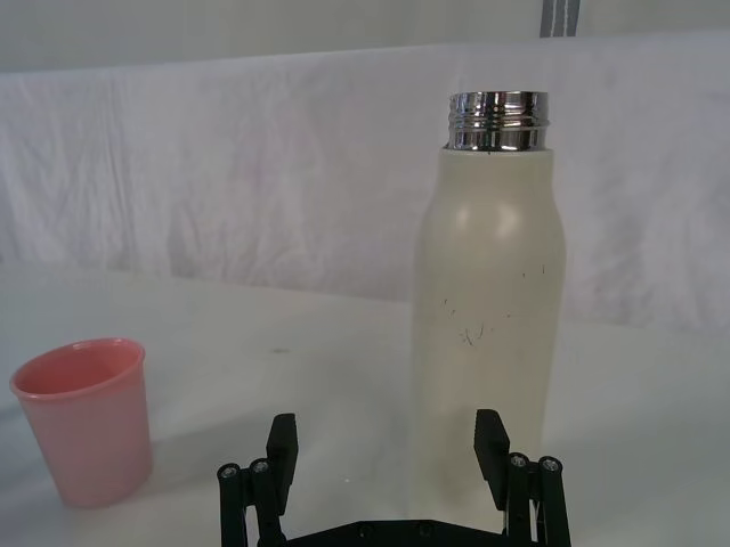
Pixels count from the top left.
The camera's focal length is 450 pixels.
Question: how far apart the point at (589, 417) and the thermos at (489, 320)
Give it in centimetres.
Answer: It's about 21.2 cm.

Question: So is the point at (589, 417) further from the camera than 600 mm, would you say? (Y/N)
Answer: N

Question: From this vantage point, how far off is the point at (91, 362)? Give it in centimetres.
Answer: Close to 28.9 cm.

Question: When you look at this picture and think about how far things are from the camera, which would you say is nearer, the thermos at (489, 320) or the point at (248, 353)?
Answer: The thermos at (489, 320) sits closer.

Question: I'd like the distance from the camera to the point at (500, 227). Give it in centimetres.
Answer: Depth: 18.0 cm.

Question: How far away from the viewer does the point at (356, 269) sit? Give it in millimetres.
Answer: Close to 647 mm.

